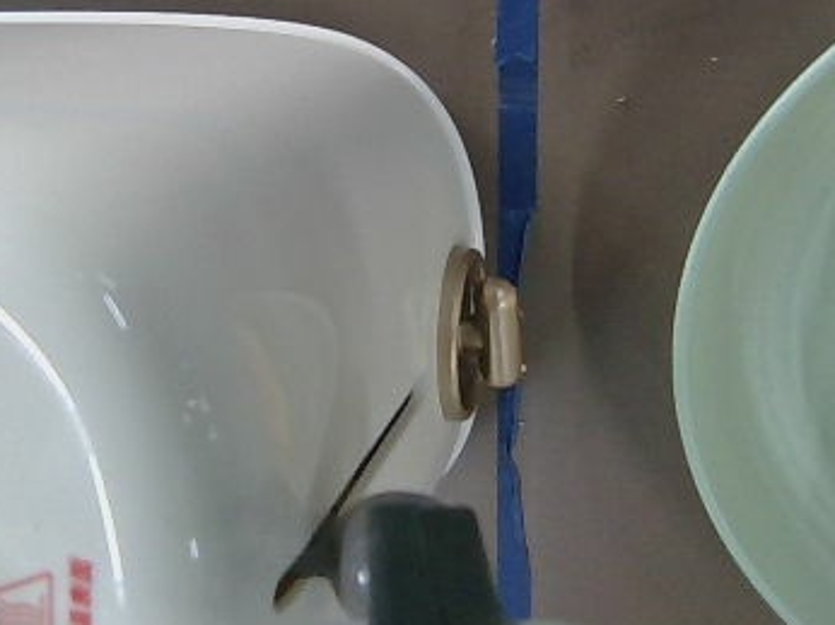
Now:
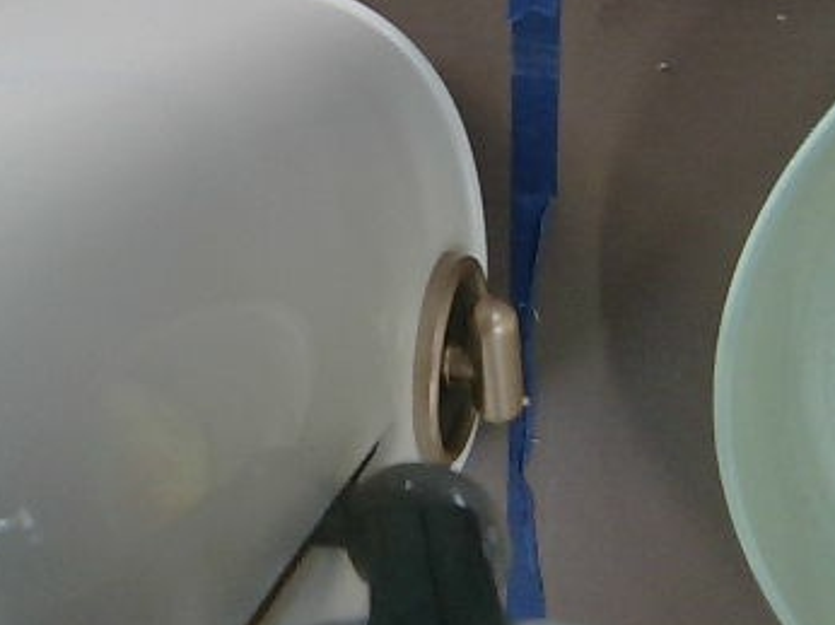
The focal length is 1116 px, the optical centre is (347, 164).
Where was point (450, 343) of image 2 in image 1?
[463, 319]
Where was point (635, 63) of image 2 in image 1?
[599, 98]
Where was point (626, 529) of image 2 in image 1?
[599, 498]
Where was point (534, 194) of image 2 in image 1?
[517, 208]
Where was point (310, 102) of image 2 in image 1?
[352, 121]
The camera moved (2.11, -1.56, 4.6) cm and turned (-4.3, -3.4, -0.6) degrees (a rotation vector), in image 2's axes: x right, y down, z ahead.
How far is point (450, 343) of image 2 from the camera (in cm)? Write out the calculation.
Same point in image 1: (463, 319)
Lens distortion: small
Without the rotation = (463, 319) rotated by (4.3, 3.4, 0.6) degrees = (528, 237)
Disparity in y = 237 − 343 = -106 px
Pixels from centre = 237 − 164 = 73 px
Depth = (focal length × move down − pixels from centre × move ahead) ÷ disparity = (1116 × (-1.56) − 73 × 4.6) ÷ (-106) = (-1740.96 − 335.8) ÷ (-106) = -2076.76 ÷ (-106) = 19.6 cm
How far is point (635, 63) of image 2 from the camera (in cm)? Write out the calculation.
Same point in image 1: (599, 98)
Lens distortion: small
Without the rotation = (599, 98) rotated by (4.3, 3.4, 0.6) degrees = (673, 15)
Disparity in y = 15 − 63 = -48 px
Pixels from centre = 15 − 164 = -149 px
Depth = (focal length × move down − pixels from centre × move ahead) ÷ disparity = (1116 × (-1.56) − (-149) × 4.6) ÷ (-48) = (-1740.96 − (-685.4)) ÷ (-48) = -1055.56 ÷ (-48) = 22.0 cm
